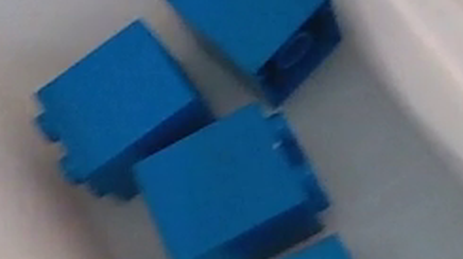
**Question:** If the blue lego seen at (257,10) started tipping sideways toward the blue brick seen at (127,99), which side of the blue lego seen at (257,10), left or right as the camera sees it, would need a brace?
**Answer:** left

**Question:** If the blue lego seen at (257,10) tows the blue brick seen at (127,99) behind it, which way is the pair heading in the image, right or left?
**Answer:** right

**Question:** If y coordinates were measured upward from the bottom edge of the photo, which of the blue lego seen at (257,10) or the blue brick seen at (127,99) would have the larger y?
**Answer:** the blue lego

